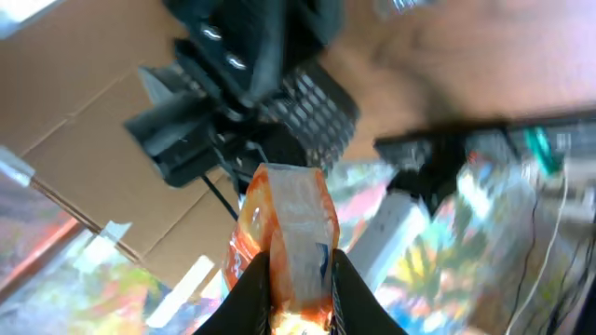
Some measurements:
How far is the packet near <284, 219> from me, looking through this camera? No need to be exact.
Depth: 4in.
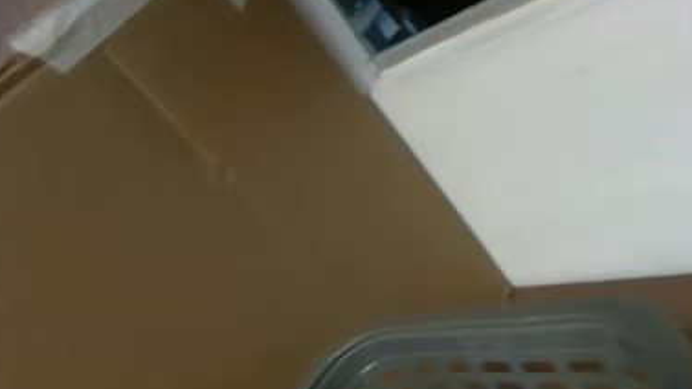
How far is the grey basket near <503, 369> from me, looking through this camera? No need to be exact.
Depth: 17in.
